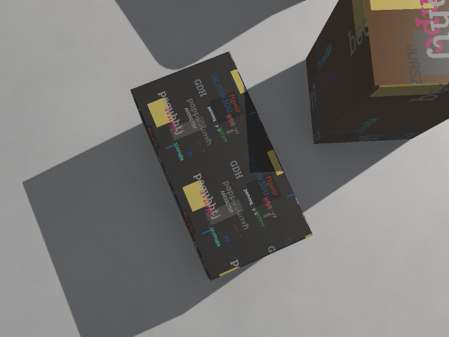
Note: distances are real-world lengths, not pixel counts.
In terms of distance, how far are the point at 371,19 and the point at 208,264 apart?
0.523 feet

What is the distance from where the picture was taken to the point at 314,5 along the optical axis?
412 millimetres

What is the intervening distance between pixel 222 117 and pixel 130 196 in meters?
0.107

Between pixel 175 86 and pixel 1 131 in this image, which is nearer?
pixel 175 86

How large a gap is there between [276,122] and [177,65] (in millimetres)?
87

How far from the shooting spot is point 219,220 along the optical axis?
301 millimetres

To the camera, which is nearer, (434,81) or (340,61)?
(434,81)

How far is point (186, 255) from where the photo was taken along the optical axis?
0.372 m

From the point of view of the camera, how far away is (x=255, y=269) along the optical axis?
37.4 centimetres

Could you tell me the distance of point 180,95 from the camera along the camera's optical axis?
0.312m

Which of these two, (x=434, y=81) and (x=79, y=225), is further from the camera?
(x=79, y=225)

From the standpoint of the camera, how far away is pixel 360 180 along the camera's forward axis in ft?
1.278

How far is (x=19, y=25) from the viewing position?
394mm

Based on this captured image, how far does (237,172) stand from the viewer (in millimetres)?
306

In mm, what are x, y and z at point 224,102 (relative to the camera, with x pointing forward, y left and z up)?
(313, 0, 40)

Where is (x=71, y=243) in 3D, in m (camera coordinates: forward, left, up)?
(0.369, 0.109, -0.053)

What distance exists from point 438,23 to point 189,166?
6.13 inches
